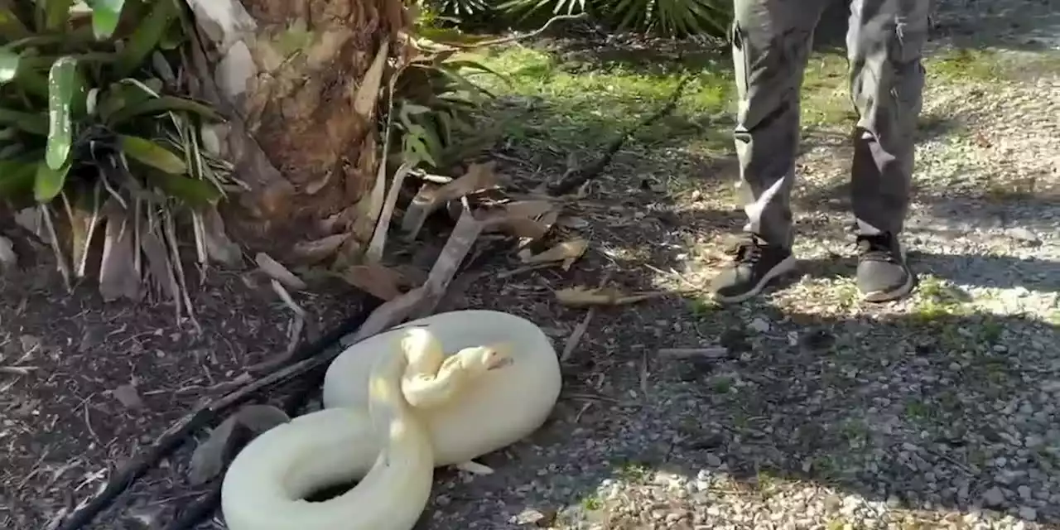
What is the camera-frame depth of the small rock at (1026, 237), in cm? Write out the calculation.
Edges: (1007, 228), (1041, 244)
Physical size across the line of sight: about 10.7 cm
Apparent size = sqrt((1041 - 1007)^2 + (244 - 228)^2) = 38 px
Focal length: about 1110 px
Depth = focal length * physical size / apparent size = 1110 * 10.7 / 38 = 312.6 cm
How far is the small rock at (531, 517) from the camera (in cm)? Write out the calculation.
Edges: (511, 516), (554, 518)
Physical size across the line of sight: about 8.6 cm
Apparent size = sqrt((554 - 511)^2 + (518 - 516)^2) = 43 px
Depth = focal length * physical size / apparent size = 1110 * 8.6 / 43 = 222.0 cm
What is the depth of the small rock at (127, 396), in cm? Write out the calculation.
Edges: (121, 384), (133, 409)
Physical size across the line of sight: about 6.1 cm
Apparent size = sqrt((133 - 121)^2 + (409 - 384)^2) = 28 px
Depth = focal length * physical size / apparent size = 1110 * 6.1 / 28 = 241.8 cm
